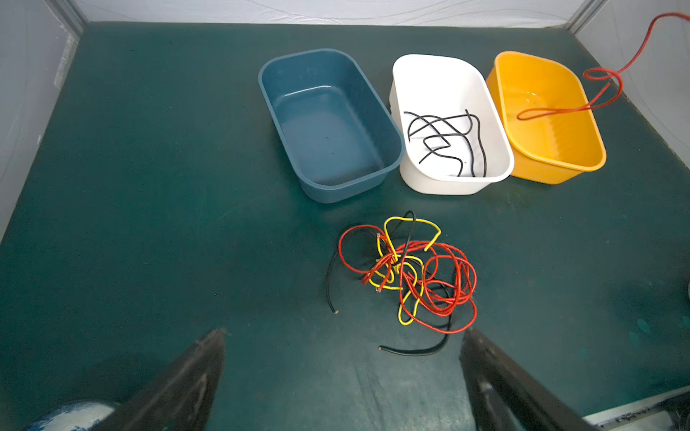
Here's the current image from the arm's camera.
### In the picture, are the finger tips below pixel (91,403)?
no

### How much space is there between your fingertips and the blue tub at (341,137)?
36.1 cm

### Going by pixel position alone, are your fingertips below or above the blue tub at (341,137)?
below

